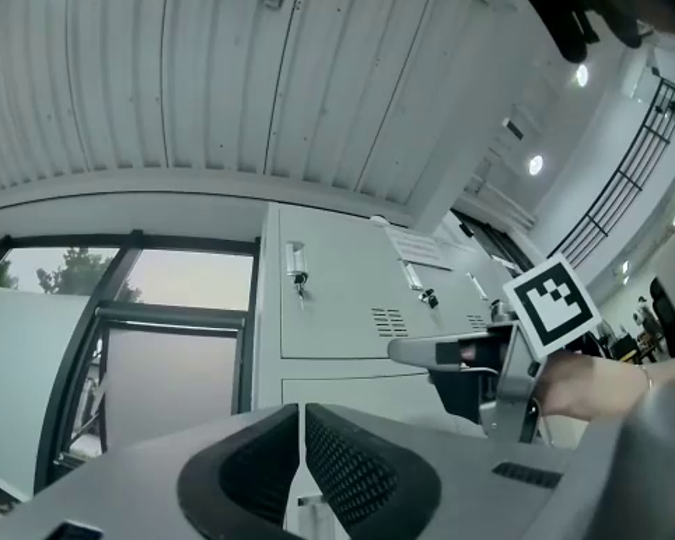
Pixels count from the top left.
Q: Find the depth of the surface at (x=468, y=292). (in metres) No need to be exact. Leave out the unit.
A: 0.63
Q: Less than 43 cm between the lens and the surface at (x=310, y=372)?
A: Yes.
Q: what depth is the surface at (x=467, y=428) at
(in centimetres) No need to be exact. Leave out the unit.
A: 31
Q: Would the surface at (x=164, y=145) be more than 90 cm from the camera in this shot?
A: Yes.
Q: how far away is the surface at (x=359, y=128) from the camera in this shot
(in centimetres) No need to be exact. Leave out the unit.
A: 146
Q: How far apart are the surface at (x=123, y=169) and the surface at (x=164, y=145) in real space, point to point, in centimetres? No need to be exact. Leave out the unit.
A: 43
